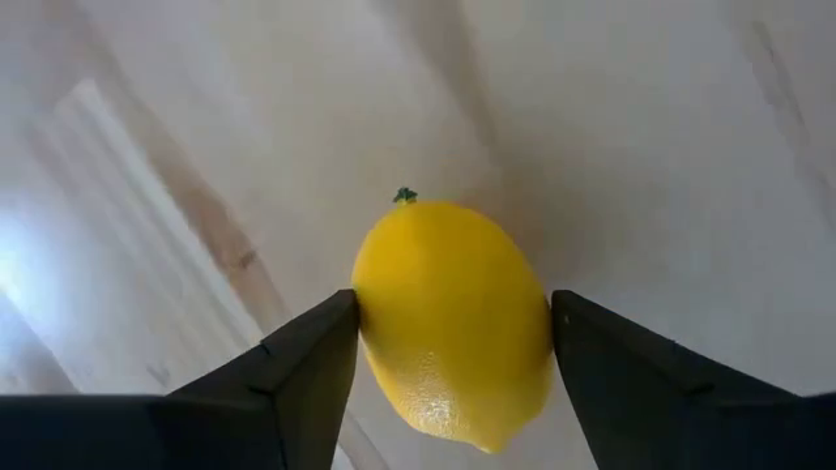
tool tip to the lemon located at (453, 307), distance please around 0.5 in
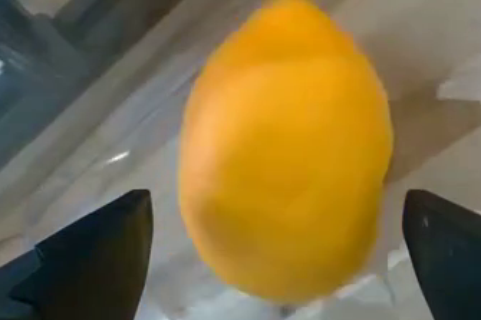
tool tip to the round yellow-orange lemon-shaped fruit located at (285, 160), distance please around 0.6 in
